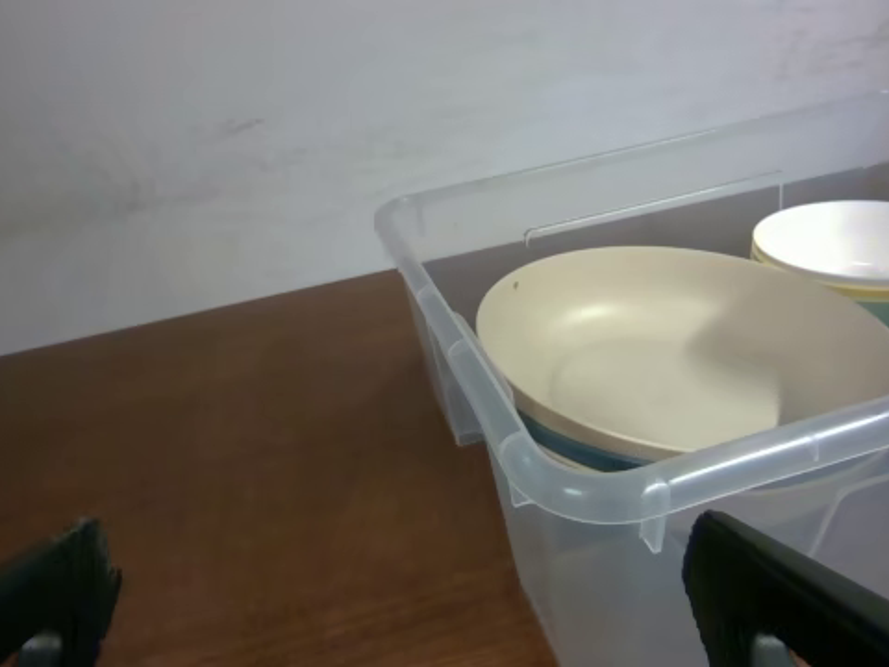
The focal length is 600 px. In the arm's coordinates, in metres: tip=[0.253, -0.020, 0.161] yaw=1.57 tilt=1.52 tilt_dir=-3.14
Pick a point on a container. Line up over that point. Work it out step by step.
Container: pixel (858, 482)
Where the gripper would land: below the image
Gap right in the image ≈ 0.124 m
Gap up in the image ≈ 0.065 m
Image right, in the arm's axes = (cos(yaw), sin(yaw)) = (cos(1.57), sin(1.57)) = (0.001, 1.000)
Image up, in the arm's axes = (-sin(yaw), cos(yaw)) = (-1.000, 0.001)
Move = gap right · image right + gap up · image up = 0.124 · (0.001, 1.000) + 0.065 · (-1.000, 0.001) = (-0.065, 0.124) m
Target = tip + move = (0.253, -0.020) + (-0.065, 0.124) = (0.188, 0.104) m
Distance to move = √((-0.065)² + 0.124²) = 0.140 m
Lined up already (within 0.02 m)? 0.140 ≥ 0.02, so no
